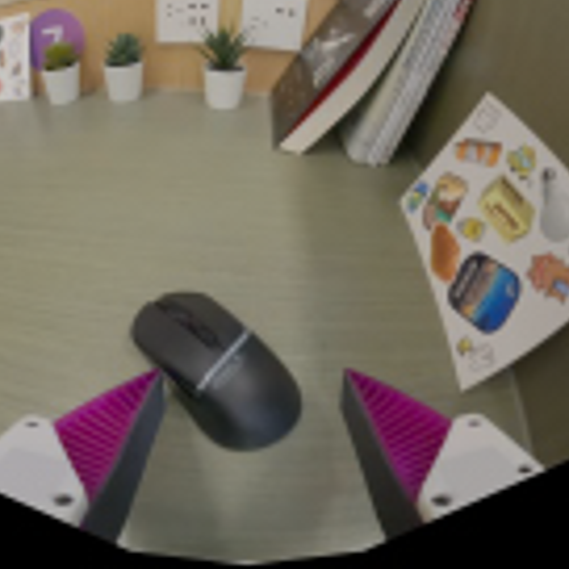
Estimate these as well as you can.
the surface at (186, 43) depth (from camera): 0.413 m.
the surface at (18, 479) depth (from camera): 0.064 m.
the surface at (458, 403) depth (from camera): 0.224 m.
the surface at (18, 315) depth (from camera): 0.208 m.
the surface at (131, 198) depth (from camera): 0.302 m.
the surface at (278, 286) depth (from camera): 0.267 m.
